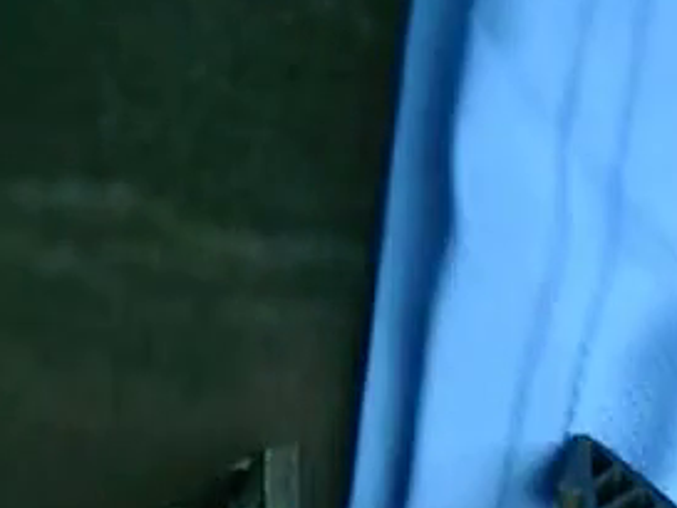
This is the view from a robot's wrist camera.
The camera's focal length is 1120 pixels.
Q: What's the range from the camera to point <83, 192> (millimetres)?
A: Approximately 123 mm.
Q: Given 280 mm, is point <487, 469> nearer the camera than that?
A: Yes.
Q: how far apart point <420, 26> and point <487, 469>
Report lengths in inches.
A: Approximately 2 in.
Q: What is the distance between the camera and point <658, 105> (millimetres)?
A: Approximately 117 mm.
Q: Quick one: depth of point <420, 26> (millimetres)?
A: Approximately 115 mm.
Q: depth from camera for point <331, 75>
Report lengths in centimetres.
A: Approximately 12 cm.
